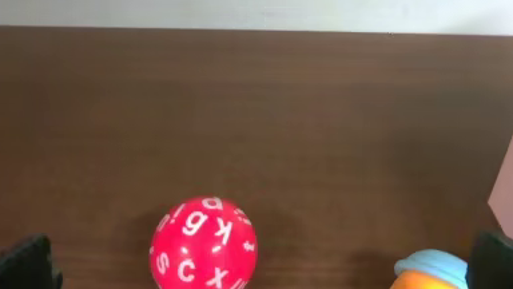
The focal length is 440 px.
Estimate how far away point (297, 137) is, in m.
0.405
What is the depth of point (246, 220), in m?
0.255
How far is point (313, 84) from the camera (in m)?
0.487
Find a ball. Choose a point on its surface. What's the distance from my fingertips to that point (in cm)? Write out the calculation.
Where the fingertips would meet: at (262, 256), depth ≈ 9.5 cm
Ball: at (205, 240), depth ≈ 22.9 cm
Ahead = object depth - fingertip depth = 22.9 - 9.5 = 13.4 cm
Right of the fingertips ≈ -3.2 cm
Down from the fingertips ≈ 3.9 cm
Total distance = √(ahead² + right² + down²) = √(13.4² + (-3.2)² + 3.9²) = 14.3 cm
